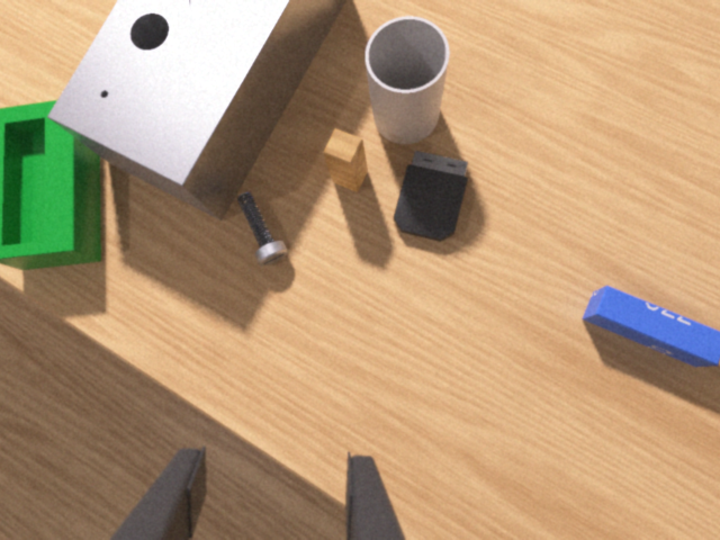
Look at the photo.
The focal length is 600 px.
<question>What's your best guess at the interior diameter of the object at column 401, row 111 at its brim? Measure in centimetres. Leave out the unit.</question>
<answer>4</answer>
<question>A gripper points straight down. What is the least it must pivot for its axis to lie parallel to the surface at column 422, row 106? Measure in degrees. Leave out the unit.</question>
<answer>1</answer>
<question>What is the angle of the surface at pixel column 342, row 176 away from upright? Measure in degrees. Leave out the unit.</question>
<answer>0</answer>
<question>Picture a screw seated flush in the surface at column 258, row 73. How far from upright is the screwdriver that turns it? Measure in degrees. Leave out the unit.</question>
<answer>90</answer>
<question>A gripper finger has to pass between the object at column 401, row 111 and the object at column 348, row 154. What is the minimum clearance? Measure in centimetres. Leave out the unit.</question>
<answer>2</answer>
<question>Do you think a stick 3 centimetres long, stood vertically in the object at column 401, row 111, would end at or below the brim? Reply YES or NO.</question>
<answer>YES</answer>
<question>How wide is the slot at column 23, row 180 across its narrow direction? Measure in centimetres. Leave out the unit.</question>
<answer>3</answer>
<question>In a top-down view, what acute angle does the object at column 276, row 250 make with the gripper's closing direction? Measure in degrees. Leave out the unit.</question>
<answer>62</answer>
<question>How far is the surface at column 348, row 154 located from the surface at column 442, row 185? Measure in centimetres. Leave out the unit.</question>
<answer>7</answer>
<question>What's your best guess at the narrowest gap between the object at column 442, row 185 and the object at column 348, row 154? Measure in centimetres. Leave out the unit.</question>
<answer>2</answer>
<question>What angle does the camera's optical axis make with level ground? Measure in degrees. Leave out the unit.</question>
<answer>79</answer>
